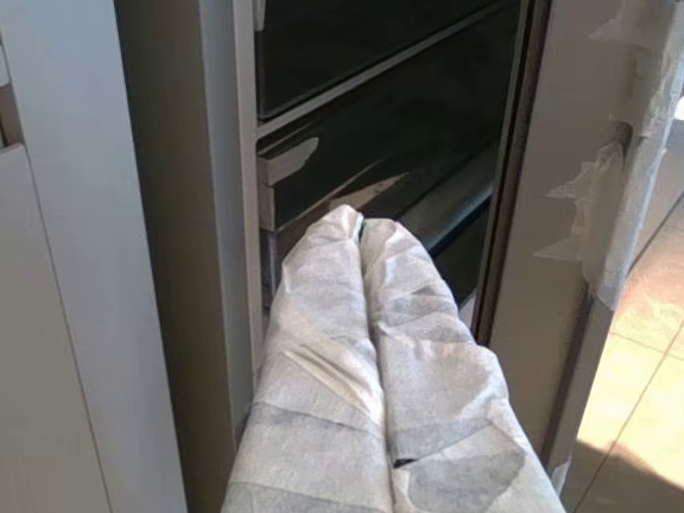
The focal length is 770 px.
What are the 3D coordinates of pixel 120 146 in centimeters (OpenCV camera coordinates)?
(-12.4, -6.2, 42.7)

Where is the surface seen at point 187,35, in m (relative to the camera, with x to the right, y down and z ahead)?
(-0.089, -0.126, 0.438)

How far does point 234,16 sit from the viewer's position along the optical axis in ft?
1.45

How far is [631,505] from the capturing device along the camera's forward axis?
4.629 ft

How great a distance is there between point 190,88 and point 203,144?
0.04m

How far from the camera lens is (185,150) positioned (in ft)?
1.59

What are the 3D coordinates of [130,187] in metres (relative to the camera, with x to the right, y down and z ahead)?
(-0.123, -0.040, 0.440)

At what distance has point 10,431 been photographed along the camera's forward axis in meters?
0.40

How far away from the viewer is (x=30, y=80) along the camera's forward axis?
36.7 cm

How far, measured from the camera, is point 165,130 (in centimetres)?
48.5

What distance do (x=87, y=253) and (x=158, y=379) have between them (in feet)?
0.42

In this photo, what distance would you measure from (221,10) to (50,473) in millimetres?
283

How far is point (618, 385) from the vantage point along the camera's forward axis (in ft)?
5.35

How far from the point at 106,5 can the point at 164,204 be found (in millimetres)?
157

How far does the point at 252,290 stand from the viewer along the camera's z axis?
0.55 m

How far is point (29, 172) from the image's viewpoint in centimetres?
37.1
